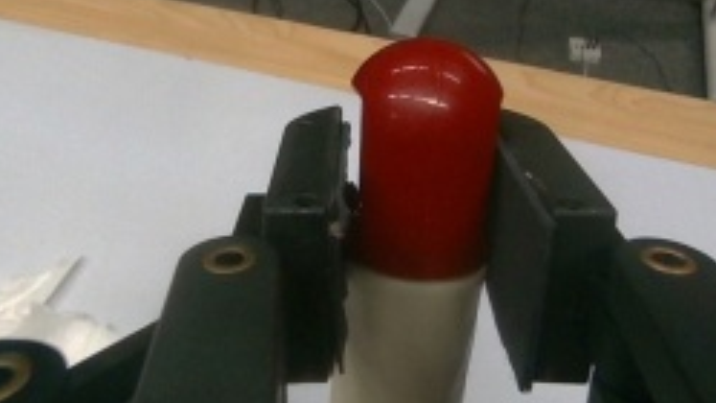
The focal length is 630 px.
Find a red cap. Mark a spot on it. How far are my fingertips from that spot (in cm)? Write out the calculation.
Where the fingertips would meet: pixel (399, 165), depth ≈ 11.2 cm
Red cap: pixel (429, 87), depth ≈ 8.2 cm
Ahead = object depth − fingertip depth = 8.2 − 11.2 = -3.0 cm
Right of the fingertips ≈ 0.2 cm
Down from the fingertips ≈ -1.2 cm
Distance = √(ahead² + right² + down²) = √((-3.0)² + 0.2² + (-1.2)²) = 3.2 cm
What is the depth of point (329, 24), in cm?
162.7
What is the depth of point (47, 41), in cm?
46.7
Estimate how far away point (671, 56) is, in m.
1.52
